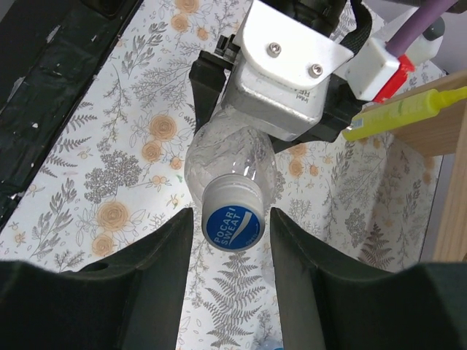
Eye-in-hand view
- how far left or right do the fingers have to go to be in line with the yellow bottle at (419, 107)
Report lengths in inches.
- 10.8 inches to the right
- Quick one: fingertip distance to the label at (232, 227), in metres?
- about 0.017 metres
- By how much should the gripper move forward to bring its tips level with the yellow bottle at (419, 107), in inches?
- about 10.6 inches
